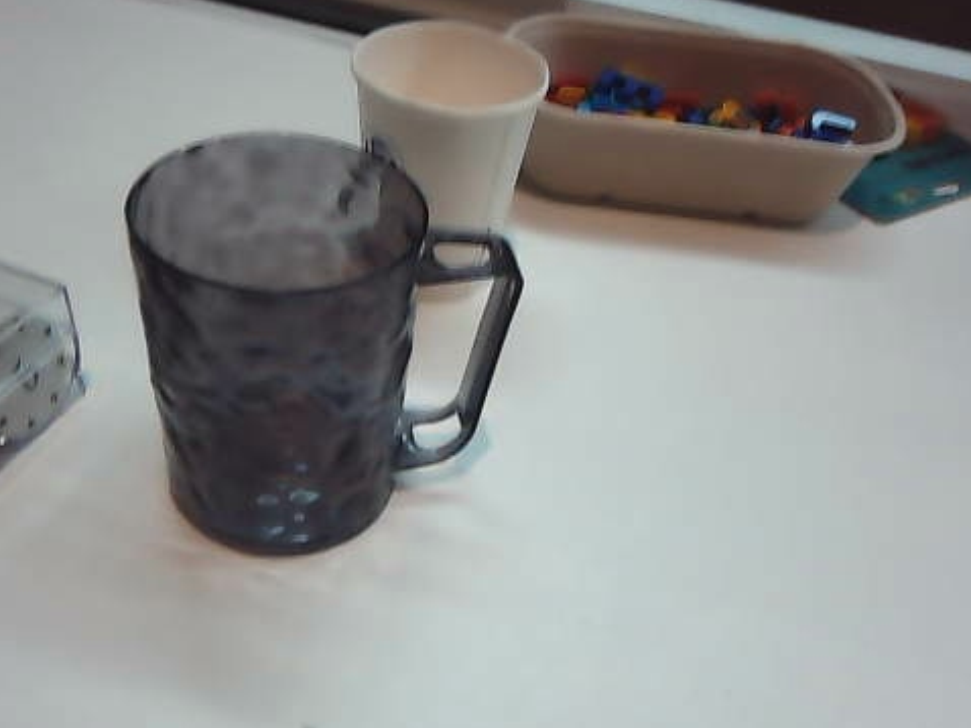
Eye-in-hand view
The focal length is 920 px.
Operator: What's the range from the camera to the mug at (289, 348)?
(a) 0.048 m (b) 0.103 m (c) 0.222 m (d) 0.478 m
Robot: c
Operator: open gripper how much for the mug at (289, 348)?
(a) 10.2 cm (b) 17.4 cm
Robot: a
